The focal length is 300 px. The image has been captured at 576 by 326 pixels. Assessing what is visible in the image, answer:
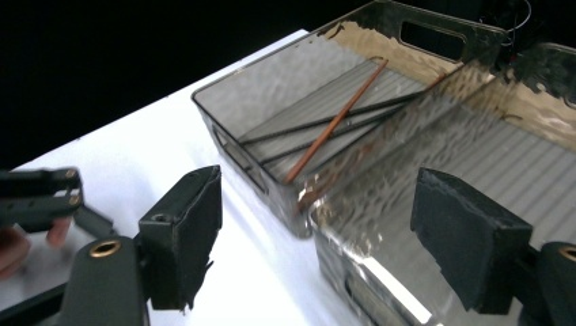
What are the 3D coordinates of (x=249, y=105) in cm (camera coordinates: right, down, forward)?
(-4.2, -6.4, 32.6)

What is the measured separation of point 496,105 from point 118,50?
2.364 feet

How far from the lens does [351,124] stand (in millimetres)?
324

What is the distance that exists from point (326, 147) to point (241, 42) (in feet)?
2.212

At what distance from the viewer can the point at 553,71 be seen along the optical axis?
25.0 cm

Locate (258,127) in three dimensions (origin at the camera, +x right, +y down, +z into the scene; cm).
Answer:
(-3.4, -4.2, 34.7)

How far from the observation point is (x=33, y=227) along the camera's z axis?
21.7 cm

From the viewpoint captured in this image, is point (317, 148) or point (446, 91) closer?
point (446, 91)

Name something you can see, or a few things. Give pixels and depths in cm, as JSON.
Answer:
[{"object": "brown chopstick", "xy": [336, 122], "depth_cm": 31.6}]

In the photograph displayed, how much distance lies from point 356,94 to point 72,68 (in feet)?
2.007

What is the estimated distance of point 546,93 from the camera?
0.261 meters

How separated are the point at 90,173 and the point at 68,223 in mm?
135

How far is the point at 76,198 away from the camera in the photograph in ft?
0.695

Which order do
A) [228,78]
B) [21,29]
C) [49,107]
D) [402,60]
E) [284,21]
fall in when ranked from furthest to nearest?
[284,21], [49,107], [21,29], [402,60], [228,78]

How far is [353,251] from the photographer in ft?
0.498

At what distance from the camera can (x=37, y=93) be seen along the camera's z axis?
59.8cm

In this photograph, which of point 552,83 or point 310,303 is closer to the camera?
point 310,303

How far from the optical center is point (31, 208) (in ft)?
0.652
